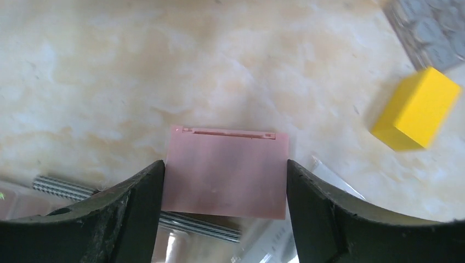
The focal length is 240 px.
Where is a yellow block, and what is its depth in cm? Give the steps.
Pixel: (425, 96)
Edge pixels: (393, 149), (440, 72)
Size in the image = sqrt((440 - 393)^2 + (149 - 72)^2) = 90 px
True size ≈ 5.7 cm
Distance from the camera = focal length * true size / size in the image = 240 * 5.7 / 90 = 15.2 cm
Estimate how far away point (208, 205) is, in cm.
14.5
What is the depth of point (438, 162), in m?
0.170
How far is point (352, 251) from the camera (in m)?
0.068
